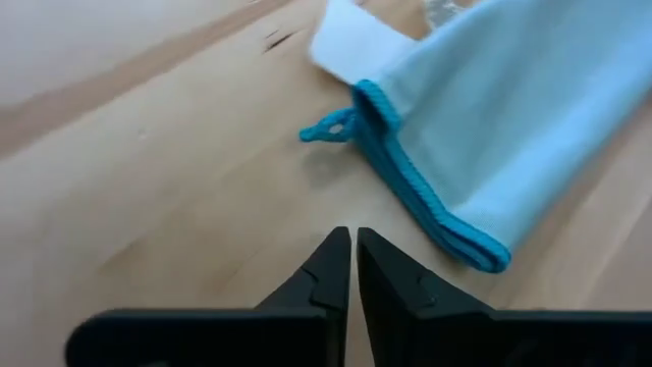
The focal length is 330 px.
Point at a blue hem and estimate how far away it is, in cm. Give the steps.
Location: (470, 244)
Endpoints: (352, 97), (490, 271)
Apparent size = sqrt((490 - 352)^2 + (271 - 97)^2) = 222 px
Physical size: about 7.7 cm
Distance from the camera = focal length * physical size / apparent size = 330 * 7.7 / 222 = 11.4 cm
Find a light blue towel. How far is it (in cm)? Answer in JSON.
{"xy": [479, 122], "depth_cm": 13.1}
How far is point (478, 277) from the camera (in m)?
0.13
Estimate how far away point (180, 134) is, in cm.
11.2
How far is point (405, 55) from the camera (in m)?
0.12
